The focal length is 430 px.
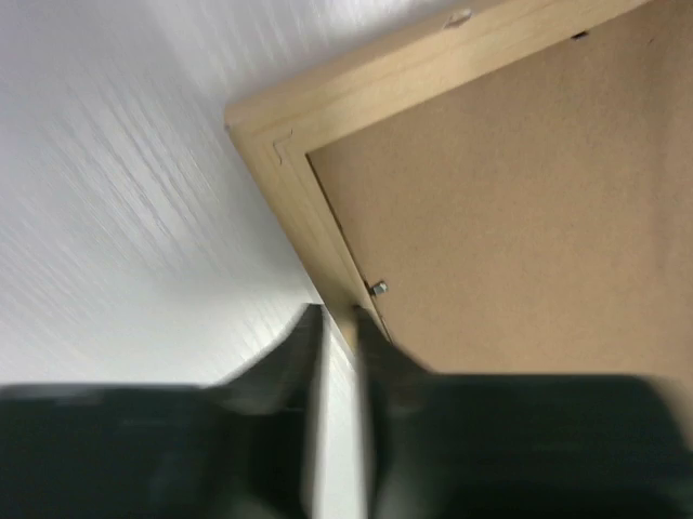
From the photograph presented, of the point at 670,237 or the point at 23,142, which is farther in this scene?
the point at 670,237

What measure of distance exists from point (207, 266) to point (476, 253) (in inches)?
3.72

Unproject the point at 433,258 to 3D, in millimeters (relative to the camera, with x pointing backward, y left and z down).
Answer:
(-151, -31, -1)

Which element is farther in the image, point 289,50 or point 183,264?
point 183,264

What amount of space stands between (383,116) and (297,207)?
0.112 feet

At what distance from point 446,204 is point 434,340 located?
0.064 meters

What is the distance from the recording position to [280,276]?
150mm

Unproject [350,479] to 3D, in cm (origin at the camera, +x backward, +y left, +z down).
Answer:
(-25.1, -0.2, 12.9)

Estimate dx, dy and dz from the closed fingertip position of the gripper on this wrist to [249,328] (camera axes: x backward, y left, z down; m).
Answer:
(-0.013, 0.034, 0.007)

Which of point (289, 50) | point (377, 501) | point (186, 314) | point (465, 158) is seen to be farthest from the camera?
point (186, 314)

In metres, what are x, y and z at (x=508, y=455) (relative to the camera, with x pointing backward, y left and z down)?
(-0.031, -0.012, 0.014)

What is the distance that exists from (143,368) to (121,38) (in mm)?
117

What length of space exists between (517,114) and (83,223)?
0.436 ft

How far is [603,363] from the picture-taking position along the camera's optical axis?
210mm

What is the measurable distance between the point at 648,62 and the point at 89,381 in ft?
0.720

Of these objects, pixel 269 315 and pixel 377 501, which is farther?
pixel 269 315

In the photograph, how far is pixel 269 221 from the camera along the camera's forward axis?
136 mm

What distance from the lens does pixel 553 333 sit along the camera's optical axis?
0.621ft

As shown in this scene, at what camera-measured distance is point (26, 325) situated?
14.2cm

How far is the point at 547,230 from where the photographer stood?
0.507ft

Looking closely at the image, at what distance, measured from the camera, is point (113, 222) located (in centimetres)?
12.6

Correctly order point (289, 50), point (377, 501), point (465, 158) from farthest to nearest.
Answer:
point (465, 158)
point (289, 50)
point (377, 501)

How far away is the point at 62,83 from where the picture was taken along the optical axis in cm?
10.2

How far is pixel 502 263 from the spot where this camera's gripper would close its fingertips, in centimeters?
6.5

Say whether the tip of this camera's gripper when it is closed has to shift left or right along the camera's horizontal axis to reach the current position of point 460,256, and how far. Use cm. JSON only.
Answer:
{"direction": "right", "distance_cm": 4.4}

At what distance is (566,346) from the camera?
19.7cm

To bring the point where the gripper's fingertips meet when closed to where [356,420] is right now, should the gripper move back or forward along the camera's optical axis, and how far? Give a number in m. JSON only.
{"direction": "forward", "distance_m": 0.063}
